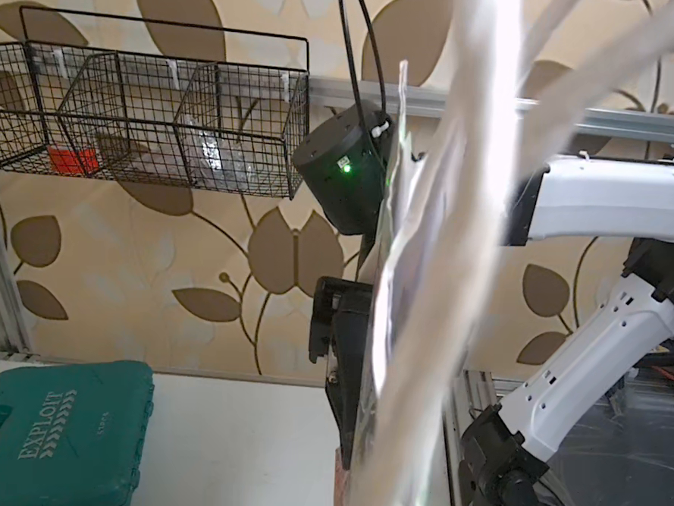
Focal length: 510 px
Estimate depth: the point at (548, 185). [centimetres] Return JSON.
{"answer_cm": 37.5}
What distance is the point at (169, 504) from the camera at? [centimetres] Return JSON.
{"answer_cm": 59.2}
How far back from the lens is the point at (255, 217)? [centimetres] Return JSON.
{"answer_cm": 80.4}
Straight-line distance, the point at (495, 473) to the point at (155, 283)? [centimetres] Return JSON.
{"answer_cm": 60.8}
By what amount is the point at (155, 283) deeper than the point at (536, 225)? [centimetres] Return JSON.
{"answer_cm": 48.2}
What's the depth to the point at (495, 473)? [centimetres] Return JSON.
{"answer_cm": 49.2}
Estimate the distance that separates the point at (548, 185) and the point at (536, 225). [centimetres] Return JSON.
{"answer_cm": 2.9}
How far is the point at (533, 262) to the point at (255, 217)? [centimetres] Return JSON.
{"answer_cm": 43.4}
